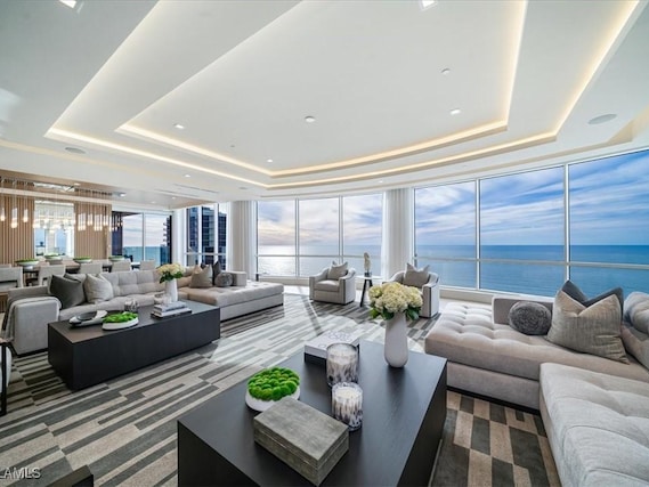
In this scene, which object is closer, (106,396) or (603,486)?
(603,486)

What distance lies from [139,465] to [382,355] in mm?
1709

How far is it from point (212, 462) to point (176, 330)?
237 centimetres

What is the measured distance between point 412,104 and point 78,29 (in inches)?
114

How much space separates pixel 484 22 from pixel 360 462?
109 inches

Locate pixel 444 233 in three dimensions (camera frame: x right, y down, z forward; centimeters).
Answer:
(339, -29, 735)

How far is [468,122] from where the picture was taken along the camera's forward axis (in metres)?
3.42

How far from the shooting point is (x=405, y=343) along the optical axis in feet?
5.99

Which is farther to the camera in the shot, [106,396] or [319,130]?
[319,130]

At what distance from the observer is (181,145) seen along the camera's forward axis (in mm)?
4215

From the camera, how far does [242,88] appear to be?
272 cm

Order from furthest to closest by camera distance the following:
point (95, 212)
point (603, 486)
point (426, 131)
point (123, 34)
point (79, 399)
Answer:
1. point (95, 212)
2. point (426, 131)
3. point (79, 399)
4. point (123, 34)
5. point (603, 486)

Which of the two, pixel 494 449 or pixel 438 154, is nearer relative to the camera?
pixel 494 449

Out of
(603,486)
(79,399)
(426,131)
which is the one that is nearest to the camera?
(603,486)

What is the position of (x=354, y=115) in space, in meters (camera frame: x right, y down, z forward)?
(0.38, -1.62, 3.31)

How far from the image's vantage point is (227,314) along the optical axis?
14.7ft

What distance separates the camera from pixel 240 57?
226cm

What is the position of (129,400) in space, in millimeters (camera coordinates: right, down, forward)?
(-1659, 1341, 2253)

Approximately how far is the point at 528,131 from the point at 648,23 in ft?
6.64

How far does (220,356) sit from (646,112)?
229 inches

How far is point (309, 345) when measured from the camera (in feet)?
6.50

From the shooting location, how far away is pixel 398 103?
2.98 meters

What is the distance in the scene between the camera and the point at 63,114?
2.96 m
